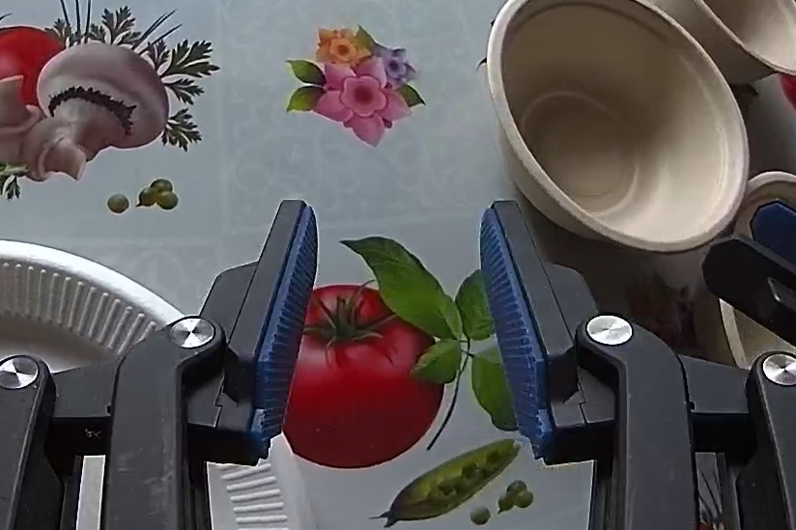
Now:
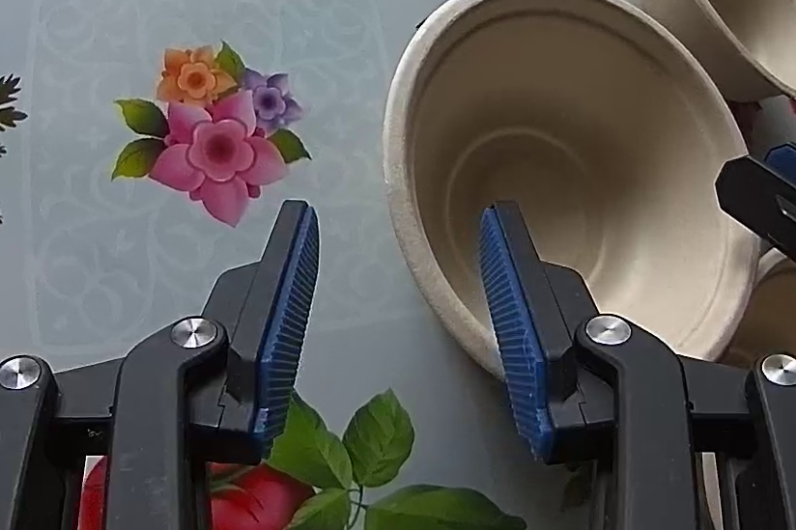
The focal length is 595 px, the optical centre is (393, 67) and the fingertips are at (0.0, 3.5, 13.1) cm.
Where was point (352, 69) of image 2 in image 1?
[448, 46]
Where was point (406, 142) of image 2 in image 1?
[494, 92]
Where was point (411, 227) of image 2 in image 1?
[502, 146]
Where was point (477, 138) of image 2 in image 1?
[539, 96]
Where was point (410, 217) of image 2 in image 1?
[501, 140]
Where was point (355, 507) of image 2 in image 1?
[465, 355]
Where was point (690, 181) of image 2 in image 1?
[700, 133]
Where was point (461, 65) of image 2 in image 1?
[525, 40]
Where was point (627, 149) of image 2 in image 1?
[650, 107]
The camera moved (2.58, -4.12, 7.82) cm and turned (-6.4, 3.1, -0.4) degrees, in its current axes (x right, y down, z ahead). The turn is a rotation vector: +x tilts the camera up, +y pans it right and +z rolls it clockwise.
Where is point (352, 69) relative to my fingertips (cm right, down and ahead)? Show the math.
Match in image 1: (448, 46)
Lens distortion: small
Corrected for the turn = (448, 46) rotated by (6.4, -3.1, 0.4) degrees = (416, -21)
Shift in y = -21 - 69 = -90 px
Pixels from centre = -21 - 67 = -88 px
Depth = (focal length * move down - pixels from centre * move ahead) / shift = (595 * (-4.12) - (-88) * 7.82) / (-90) = (-2451.4 - (-688.16)) / (-90) = -1763.24 / (-90) = 19.6 cm
Right of the camera = (x - centre x) * depth / focal length = (352 - 393) * 19.6 / 595 = -1.4 cm
Down from the camera = (y - centre y) * depth / focal length = (69 - 67) * 19.6 / 595 = 0.1 cm
From the fingertips = (right, down, depth) - fingertips = (-1.4, 0.1, 19.6) - (0.0, 3.5, 13.1) = (-1.4, -3.4, 6.5) cm
Is that point where the fingertips would close? no
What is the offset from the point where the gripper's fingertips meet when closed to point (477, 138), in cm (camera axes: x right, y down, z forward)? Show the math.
Match in image 1: (539, 96)
Lens distortion: small
Corrected for the turn = (539, 96) rotated by (6.4, -3.1, 0.4) degrees = (505, 30)
Shift in y = 30 - 138 = -108 px
Pixels from centre = 30 - 67 = -37 px
Depth = (focal length * move down - pixels from centre * move ahead) / shift = (595 * (-4.12) - (-37) * 7.82) / (-108) = (-2451.4 - (-289.34)) / (-108) = -2162.06 / (-108) = 20.0 cm
Right of the camera = (x - centre x) * depth / focal length = (477 - 393) * 20.0 / 595 = 2.8 cm
Down from the camera = (y - centre y) * depth / focal length = (138 - 67) * 20.0 / 595 = 2.4 cm
From the fingertips = (right, down, depth) - fingertips = (2.8, 2.4, 20.0) - (0.0, 3.5, 13.1) = (2.8, -1.1, 6.9) cm
Is that point where the fingertips would close? no
